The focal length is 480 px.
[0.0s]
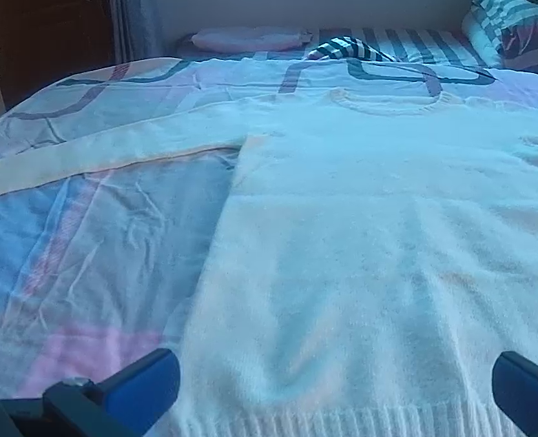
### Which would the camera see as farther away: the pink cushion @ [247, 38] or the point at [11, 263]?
the pink cushion @ [247, 38]

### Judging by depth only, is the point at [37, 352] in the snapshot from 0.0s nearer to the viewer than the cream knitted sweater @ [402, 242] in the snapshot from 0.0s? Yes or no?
yes

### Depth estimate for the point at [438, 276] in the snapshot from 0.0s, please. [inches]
about 13.8 inches

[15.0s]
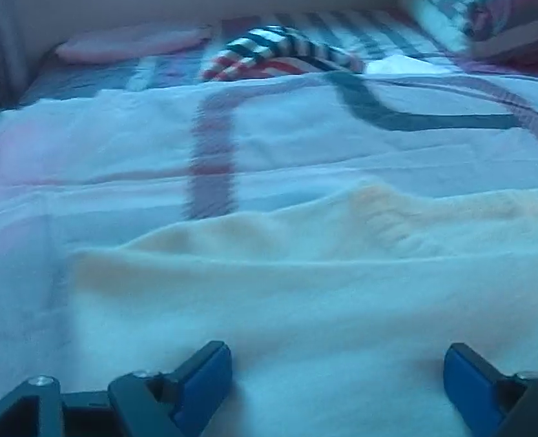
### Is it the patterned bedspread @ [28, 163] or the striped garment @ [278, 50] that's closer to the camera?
the patterned bedspread

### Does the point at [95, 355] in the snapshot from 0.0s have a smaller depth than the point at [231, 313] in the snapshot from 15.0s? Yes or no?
no

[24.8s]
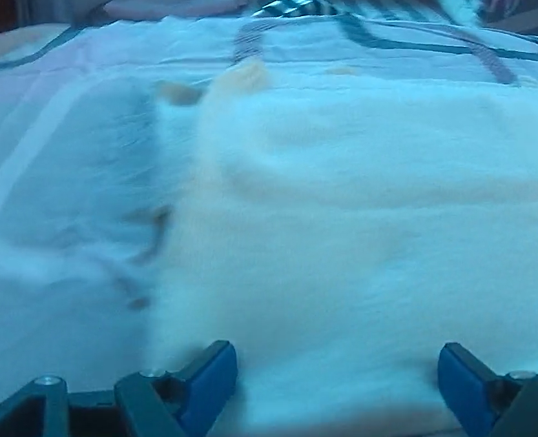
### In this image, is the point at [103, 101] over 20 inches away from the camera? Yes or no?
no

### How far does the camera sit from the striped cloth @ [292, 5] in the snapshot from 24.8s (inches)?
about 37.2 inches

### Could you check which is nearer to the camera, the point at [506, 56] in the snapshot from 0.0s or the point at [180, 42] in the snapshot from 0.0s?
the point at [506, 56] in the snapshot from 0.0s

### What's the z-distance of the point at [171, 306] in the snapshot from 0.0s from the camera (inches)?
about 14.0 inches

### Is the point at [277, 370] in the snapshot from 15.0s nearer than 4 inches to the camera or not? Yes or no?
no

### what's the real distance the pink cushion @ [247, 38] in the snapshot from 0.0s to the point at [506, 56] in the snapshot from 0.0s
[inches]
about 42.7 inches

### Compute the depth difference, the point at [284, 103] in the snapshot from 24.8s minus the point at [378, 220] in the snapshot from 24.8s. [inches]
about 3.8 inches

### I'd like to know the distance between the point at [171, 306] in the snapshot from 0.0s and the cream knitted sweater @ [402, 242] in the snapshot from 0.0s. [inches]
about 7.7 inches

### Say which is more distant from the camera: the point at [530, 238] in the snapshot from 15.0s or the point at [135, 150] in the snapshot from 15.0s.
the point at [135, 150] in the snapshot from 15.0s

